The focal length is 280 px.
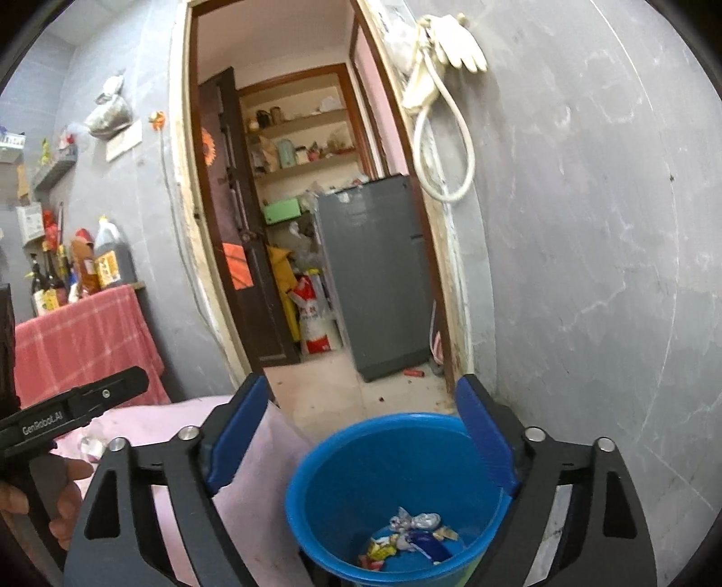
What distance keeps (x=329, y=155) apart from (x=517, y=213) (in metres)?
1.655

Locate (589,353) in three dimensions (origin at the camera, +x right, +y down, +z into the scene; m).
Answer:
(0.468, 0.106, 0.408)

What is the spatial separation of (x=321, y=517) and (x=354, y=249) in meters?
0.969

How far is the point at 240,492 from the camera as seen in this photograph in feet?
0.709

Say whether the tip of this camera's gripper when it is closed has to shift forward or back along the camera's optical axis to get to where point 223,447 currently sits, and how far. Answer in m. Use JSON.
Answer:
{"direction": "back", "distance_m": 0.060}

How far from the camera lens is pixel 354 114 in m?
1.715

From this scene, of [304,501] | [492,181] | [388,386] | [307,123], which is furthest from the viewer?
[307,123]

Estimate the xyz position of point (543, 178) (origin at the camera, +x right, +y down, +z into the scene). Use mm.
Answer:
(379, -251, 431)

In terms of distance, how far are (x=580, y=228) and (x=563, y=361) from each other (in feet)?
1.007

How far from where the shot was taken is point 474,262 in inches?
30.67

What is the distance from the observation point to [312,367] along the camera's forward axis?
156.0 centimetres

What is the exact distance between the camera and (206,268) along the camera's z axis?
0.726 meters

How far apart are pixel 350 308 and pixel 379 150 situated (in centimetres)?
119.0

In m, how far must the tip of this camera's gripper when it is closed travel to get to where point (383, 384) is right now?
1.158

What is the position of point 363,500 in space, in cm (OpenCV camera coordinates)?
(1.0, 33.5, 38.0)

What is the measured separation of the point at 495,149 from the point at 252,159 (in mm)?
1780

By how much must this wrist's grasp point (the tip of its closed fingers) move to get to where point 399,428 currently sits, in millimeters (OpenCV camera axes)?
(61, 154, 254)

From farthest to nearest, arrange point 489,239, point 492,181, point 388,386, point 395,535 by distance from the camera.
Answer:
point 388,386
point 489,239
point 492,181
point 395,535

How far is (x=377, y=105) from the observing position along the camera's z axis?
143.3cm

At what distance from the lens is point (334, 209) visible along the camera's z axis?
1063mm

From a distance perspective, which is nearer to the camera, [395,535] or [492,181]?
[395,535]

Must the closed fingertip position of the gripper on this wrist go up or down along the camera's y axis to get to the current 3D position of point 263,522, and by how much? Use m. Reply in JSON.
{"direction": "down", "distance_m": 0.204}

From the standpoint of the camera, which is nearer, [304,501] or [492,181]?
[304,501]

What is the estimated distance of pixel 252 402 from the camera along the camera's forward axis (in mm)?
95

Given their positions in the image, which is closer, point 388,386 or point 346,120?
point 388,386

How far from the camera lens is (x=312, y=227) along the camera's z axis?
1645mm

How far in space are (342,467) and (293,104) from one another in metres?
2.343
